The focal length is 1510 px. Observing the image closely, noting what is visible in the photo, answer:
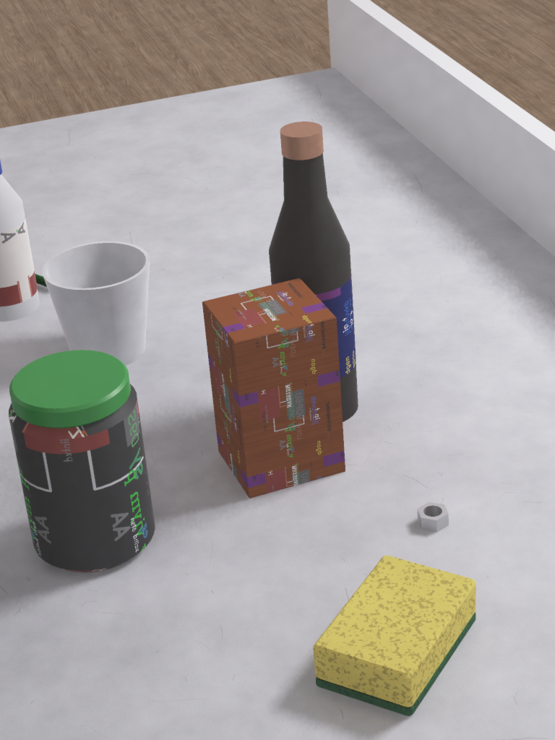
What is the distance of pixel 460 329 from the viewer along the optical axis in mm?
1274

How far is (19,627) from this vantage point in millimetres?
978

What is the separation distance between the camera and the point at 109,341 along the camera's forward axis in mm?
1240

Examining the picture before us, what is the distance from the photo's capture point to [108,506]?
994mm

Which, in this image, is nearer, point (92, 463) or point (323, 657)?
point (323, 657)

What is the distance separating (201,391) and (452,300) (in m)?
0.249

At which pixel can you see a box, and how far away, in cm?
(275, 386), 104.7 cm

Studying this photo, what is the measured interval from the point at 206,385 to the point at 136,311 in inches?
3.35

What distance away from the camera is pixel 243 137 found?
168.2 centimetres

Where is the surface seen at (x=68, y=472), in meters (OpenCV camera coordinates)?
(-0.135, 0.066, 0.975)

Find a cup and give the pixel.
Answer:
(104, 307)

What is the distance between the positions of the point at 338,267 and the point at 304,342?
85 mm

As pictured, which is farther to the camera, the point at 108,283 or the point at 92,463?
the point at 108,283

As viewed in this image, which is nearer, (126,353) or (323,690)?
(323,690)

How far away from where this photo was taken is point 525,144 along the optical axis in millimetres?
1385

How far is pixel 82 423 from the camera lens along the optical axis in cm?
96.2

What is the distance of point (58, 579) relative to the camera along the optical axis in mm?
1018

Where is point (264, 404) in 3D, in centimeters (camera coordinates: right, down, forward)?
(-0.9, 2.4, 105.0)

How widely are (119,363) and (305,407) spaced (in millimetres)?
143
